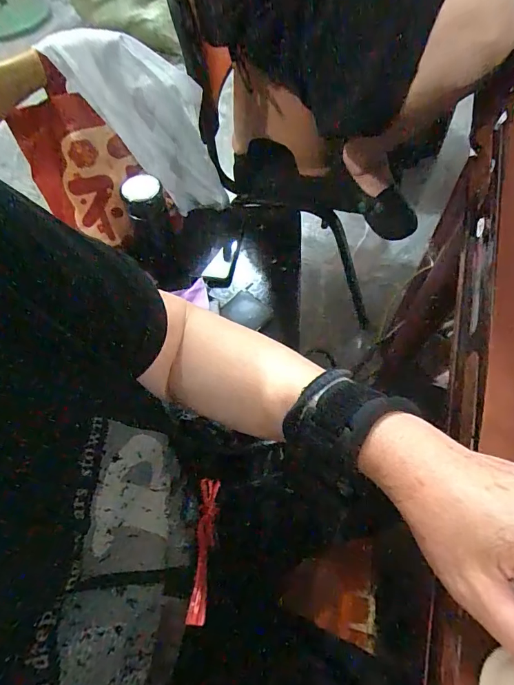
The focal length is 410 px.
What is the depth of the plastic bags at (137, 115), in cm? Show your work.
Opposite edges: (63, 30), (226, 205)
Real size ≈ 43.7 cm
Size in the image = √((226 - 63)² + (205 - 30)²) = 239 px
Depth = focal length × real size / size in the image = 410 × 43.7 / 239 = 75.0 cm
